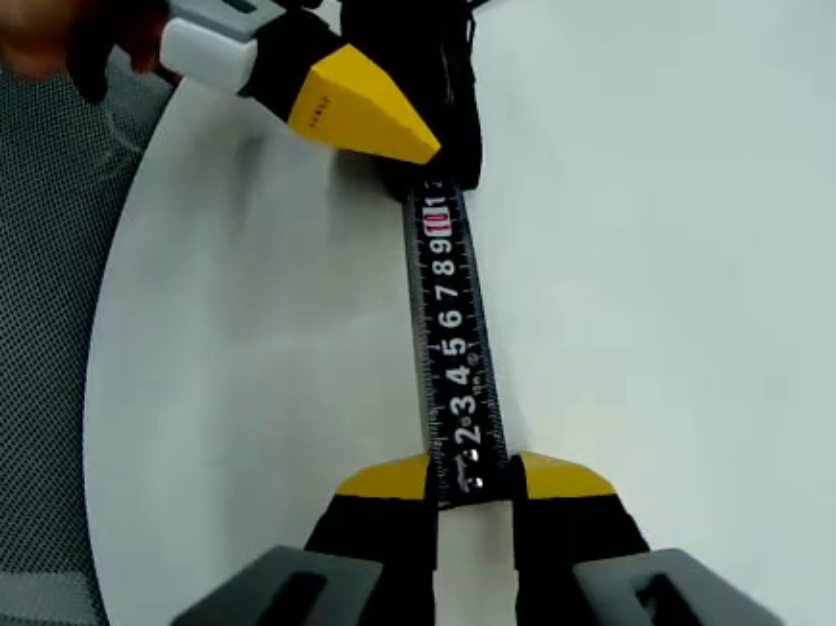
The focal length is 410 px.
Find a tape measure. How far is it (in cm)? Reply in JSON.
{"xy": [462, 415], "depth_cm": 11.4}
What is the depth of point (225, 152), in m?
0.193
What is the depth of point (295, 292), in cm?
15.3
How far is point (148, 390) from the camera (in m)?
0.133
